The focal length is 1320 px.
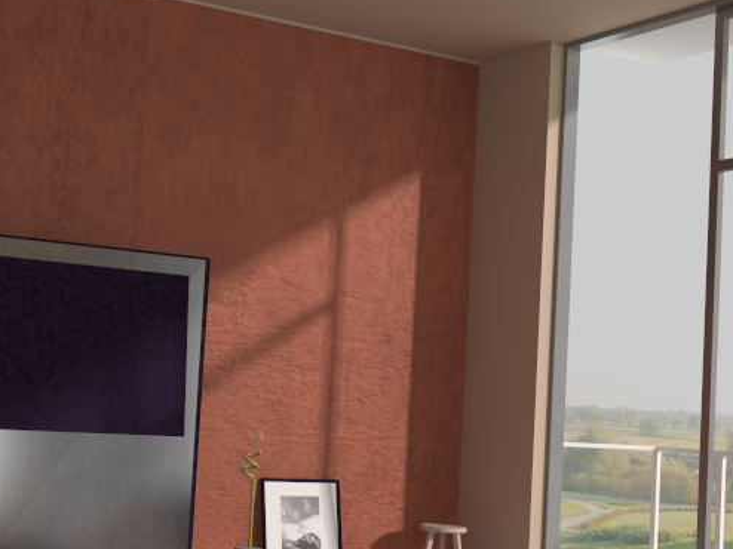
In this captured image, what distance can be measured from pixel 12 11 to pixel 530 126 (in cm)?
276

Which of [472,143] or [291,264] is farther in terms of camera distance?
[472,143]

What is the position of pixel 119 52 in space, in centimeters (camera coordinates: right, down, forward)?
(-118, -106, 625)

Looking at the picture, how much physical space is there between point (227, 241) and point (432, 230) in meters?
1.27

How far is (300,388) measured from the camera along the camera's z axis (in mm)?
6724

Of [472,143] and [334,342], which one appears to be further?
[472,143]

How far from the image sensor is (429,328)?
721 cm

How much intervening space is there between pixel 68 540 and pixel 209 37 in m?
2.58

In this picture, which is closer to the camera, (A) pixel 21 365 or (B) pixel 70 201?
(A) pixel 21 365

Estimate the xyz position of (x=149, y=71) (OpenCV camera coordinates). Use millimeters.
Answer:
(-1052, -981, 6331)

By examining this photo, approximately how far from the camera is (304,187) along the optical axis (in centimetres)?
680

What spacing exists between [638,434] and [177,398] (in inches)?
728

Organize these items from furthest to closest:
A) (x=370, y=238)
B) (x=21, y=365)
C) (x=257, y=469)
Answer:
(x=370, y=238)
(x=257, y=469)
(x=21, y=365)

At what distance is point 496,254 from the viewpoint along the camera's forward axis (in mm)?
7208

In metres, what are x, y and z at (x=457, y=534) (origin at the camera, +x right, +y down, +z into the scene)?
(0.47, 1.35, 6.84)

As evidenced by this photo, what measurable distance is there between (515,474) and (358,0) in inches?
99.9

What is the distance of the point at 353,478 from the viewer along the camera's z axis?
22.6 feet

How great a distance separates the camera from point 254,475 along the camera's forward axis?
6.55 m

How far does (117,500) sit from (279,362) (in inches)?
52.1

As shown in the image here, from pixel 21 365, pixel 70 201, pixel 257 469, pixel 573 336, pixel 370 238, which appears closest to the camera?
pixel 21 365

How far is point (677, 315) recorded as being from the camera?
23.5 m

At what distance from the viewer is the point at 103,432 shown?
5.63 metres

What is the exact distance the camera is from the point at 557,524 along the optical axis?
269 inches
